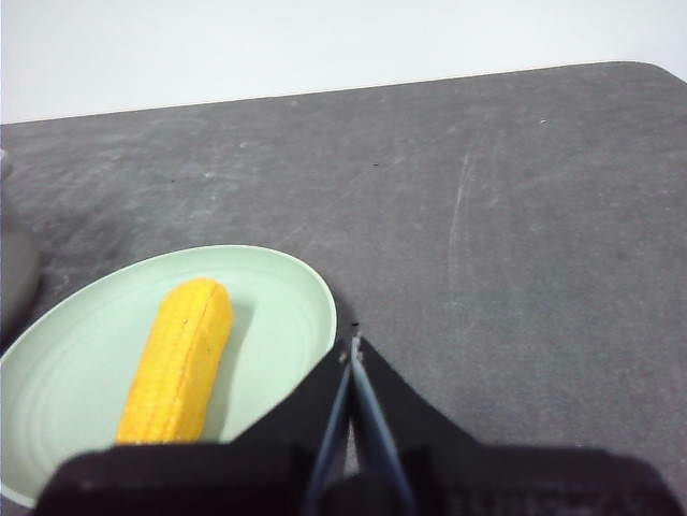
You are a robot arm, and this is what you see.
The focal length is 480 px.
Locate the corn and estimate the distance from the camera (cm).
x=180, y=360, 25.0cm
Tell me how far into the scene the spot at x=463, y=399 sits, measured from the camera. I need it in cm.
About 25.6cm
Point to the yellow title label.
Yellow title label not found
